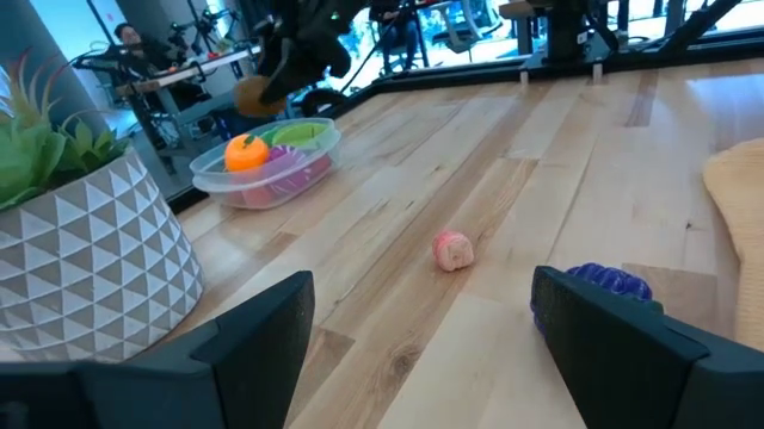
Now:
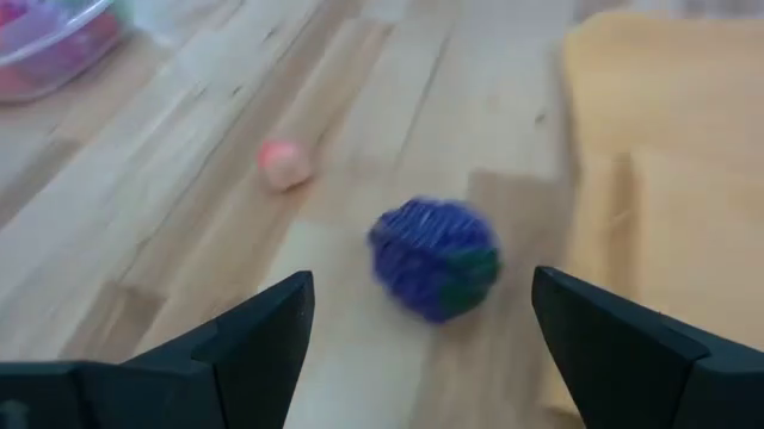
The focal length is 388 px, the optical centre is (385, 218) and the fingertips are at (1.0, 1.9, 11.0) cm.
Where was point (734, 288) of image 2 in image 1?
out of view
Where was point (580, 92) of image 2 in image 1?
[727, 203]
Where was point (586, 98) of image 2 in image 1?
[734, 207]
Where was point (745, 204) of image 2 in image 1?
out of view
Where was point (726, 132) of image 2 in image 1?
out of view
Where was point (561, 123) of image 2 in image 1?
[712, 229]
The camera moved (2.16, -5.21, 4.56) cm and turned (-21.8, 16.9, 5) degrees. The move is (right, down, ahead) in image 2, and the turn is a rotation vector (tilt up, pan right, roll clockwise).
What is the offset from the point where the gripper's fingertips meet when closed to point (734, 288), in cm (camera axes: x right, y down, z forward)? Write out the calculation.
In image 1: out of view, so can't triangulate
Depth ≈ 14.3 cm
Right of the camera = (x − centre x) × depth ÷ focal length = (734 − 385) × 14.3 ÷ 388 = 12.9 cm
Down from the camera = (y − centre y) × depth ÷ focal length = (288 − 218) × 14.3 ÷ 388 = 2.6 cm
Offset = (right, down, depth) − fingertips = (12.9, 2.6, 14.3) − (1.0, 1.9, 11.0) = (11.9, 0.7, 3.3) cm
Would the fingertips close on that exact spot? no
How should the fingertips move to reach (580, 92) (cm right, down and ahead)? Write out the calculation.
In image 1: (727, 203)
Lens distortion: small
With the camera's turn undone = (727, 203) rotated by (21.8, -16.9, -5) degrees = (574, 39)
Parallax in y = 39 − 92 = -53 px
Pixels from centre = 39 − 218 = -179 px
Depth = (focal length × move down − pixels from centre × move ahead) ÷ parallax = (388 × (-5.21) − (-179) × 4.56) ÷ (-53) = (-2021.48 − (-816.24)) ÷ (-53) = -1205.24 ÷ (-53) = 22.7 cm
Right of the camera ≈ 11.6 cm
Down from the camera ≈ -7.5 cm
Offset = (right, down, depth) − fingertips = (11.6, -7.5, 22.7) − (1.0, 1.9, 11.0) = (10.6, -9.4, 11.7) cm
Would the fingertips close on that exact spot? no
